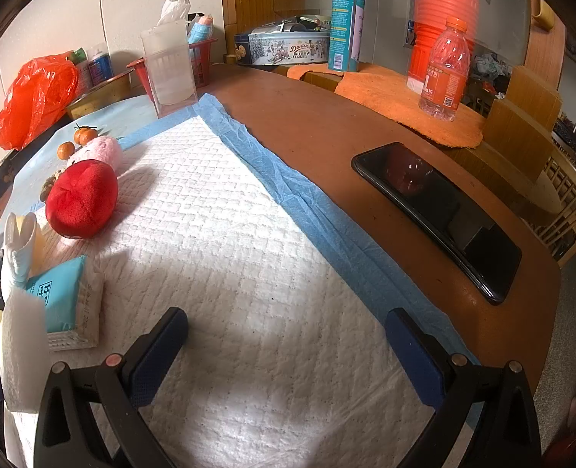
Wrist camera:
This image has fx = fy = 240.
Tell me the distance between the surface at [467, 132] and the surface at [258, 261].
about 34.3 centimeters

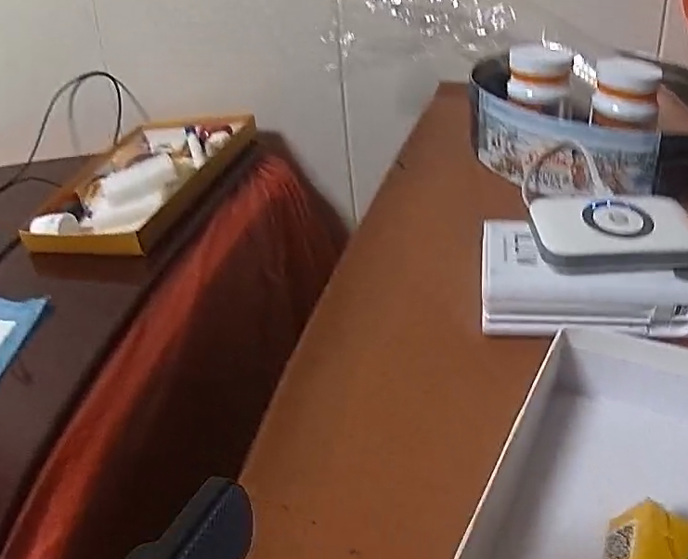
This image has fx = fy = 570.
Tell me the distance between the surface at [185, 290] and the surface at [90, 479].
about 21.8 centimeters

